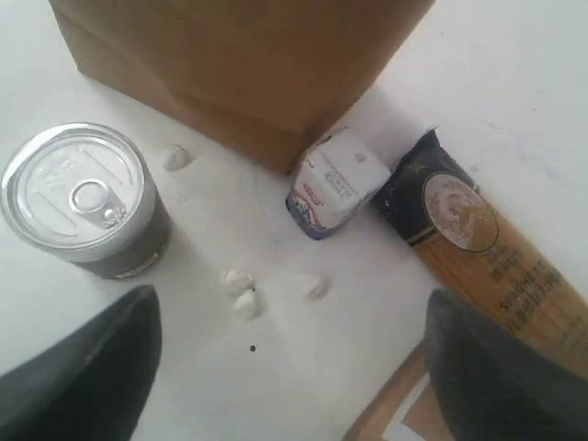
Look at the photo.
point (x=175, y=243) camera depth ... 36.2 cm.
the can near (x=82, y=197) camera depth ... 24.3 cm.
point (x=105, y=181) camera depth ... 24.8 cm.
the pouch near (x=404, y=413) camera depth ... 29.3 cm.
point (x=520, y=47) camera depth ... 47.6 cm.
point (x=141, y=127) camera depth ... 39.0 cm.
